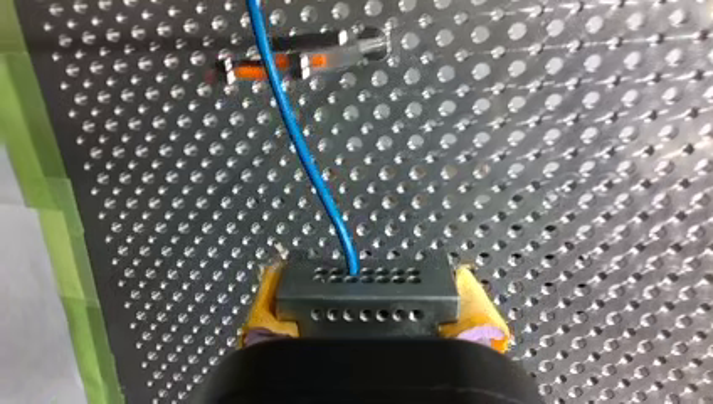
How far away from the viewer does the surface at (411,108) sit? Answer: about 0.312 m
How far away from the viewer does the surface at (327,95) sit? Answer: about 0.320 m
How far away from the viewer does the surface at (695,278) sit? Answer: about 0.306 m
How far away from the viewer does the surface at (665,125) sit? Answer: about 0.280 m
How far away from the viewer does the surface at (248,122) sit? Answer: about 0.340 m
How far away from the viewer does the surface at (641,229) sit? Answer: about 0.303 m
